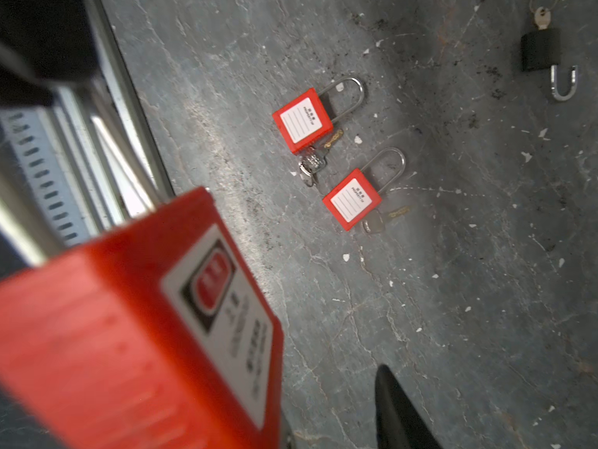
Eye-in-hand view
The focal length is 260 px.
If the silver key seen at (542, 16) were knocked straight sideways toward the closer of the photo's left and right edges, which edge would it head for, left or right?
Answer:
Right.
Which vertical edge of the picture, left or right, is nearest to the silver key seen at (542, 16)?
Answer:
Right.
After mirroring the image top-to-bottom, which would appear higher, the single key seen at (374, 226) or the silver key seen at (542, 16)?
Answer:
The single key.
Scanning upward from the bottom edge of the image, which of the silver key seen at (542, 16) or the single key seen at (374, 226) do you hit last?
Answer:
The silver key.
